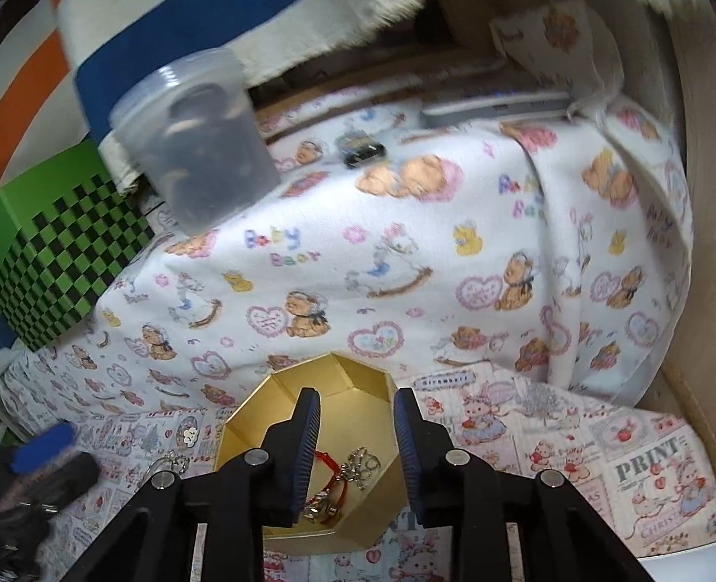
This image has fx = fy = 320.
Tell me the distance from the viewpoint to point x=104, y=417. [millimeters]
301 mm
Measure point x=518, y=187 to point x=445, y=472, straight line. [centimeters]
13.3 cm
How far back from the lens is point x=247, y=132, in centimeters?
16.6 cm
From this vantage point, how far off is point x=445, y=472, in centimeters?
7.0 cm
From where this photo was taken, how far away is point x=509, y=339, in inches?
7.6 in
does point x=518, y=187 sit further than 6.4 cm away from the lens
yes
